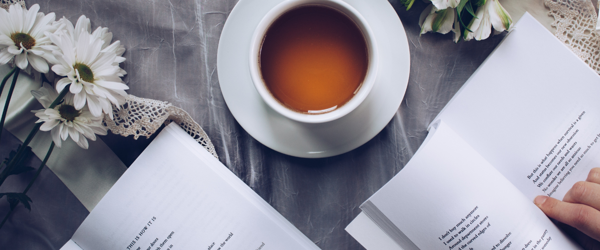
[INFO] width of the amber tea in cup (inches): 3
